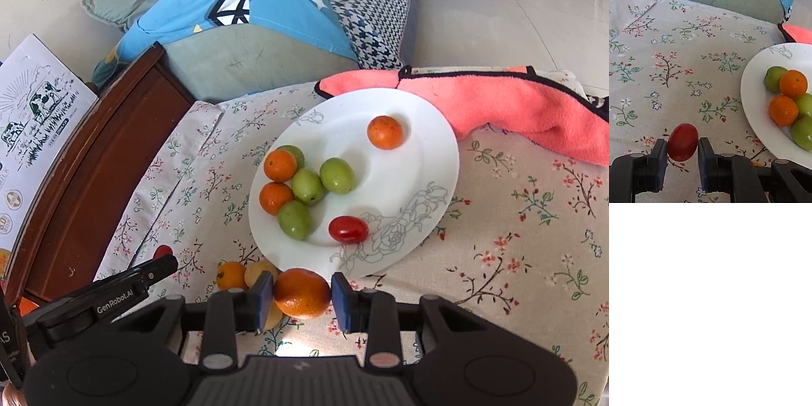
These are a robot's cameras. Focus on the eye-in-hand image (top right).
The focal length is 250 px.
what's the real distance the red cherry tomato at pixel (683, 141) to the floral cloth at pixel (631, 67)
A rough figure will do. 18 cm
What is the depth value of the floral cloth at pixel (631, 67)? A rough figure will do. 29 cm
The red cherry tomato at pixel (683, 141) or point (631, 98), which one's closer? the red cherry tomato at pixel (683, 141)
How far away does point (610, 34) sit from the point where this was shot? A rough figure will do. 32 cm
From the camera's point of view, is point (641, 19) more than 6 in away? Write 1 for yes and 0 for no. 1
